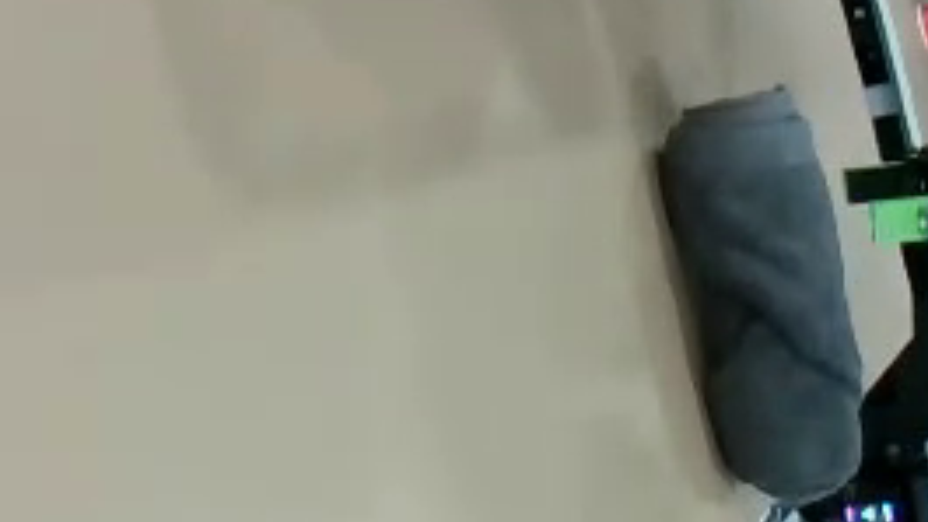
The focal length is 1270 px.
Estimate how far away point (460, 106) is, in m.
0.48
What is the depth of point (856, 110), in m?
1.06
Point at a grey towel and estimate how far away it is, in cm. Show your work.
Pixel: (761, 289)
Edge pixels: (725, 98), (808, 503)
Span in the image = √((808 − 725)² + (503 − 98)²) = 413 px
Actual span ≈ 21.2 cm
Depth = focal length × actual span / span in the image = 1270 × 21.2 / 413 = 65.2 cm
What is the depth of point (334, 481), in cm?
38.5
